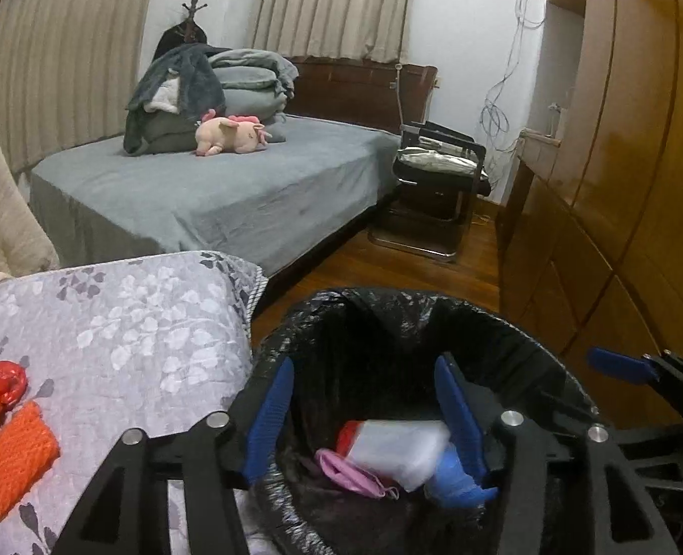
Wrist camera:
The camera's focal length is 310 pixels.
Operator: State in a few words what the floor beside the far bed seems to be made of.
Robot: Polished brown wood
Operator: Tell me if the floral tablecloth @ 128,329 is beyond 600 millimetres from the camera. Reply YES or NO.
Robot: NO
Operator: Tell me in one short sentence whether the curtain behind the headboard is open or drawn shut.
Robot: The curtain is drawn shut.
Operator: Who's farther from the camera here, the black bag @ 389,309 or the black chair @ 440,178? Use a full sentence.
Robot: Seen from the camera, of the black bag @ 389,309 and the black chair @ 440,178 the further one is the black chair.
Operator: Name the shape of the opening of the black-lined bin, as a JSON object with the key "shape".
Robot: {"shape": "round"}
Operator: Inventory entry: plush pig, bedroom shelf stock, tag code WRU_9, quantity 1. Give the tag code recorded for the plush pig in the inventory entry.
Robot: WRU_9
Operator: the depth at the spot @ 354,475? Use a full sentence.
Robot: Seen from the camera, the spot @ 354,475 lies at a depth of 282 millimetres.
